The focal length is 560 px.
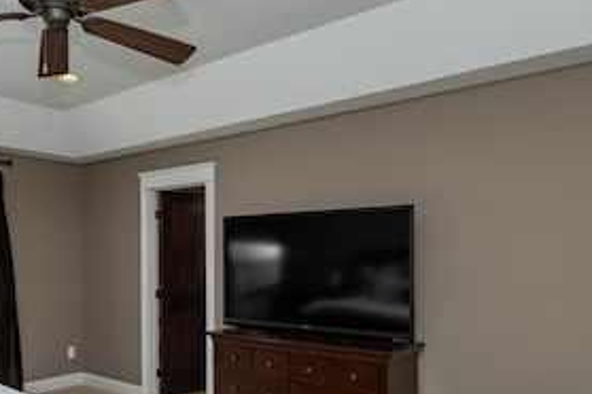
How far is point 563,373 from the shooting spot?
339cm

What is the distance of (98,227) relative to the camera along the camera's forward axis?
544 centimetres

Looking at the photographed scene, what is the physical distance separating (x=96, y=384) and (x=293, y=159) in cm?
312

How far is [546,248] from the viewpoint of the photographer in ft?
11.5

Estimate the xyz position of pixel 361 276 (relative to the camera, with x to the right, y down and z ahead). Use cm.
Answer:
(37, 52, 374)

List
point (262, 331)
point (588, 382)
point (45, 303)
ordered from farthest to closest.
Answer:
point (45, 303) > point (262, 331) > point (588, 382)

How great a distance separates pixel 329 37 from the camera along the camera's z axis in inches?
142

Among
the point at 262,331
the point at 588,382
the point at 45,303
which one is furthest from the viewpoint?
the point at 45,303

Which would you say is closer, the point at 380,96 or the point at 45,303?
the point at 380,96

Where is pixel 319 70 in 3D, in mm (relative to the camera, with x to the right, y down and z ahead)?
(91, -770, 3754)

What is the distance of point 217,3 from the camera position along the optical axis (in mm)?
3124

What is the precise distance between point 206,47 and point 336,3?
35.1 inches

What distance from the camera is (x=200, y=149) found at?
481 centimetres

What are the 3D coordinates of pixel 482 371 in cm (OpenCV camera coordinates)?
(104, 105, 358)

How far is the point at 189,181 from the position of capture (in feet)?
15.9

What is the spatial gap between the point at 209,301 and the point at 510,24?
283cm

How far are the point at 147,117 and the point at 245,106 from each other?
37.1 inches

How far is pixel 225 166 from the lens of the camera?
464cm

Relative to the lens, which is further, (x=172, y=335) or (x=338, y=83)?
(x=172, y=335)

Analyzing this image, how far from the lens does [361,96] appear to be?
3.73 meters

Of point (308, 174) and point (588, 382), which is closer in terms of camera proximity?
point (588, 382)

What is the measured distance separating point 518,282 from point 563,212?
0.44 m

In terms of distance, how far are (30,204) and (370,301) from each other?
336cm
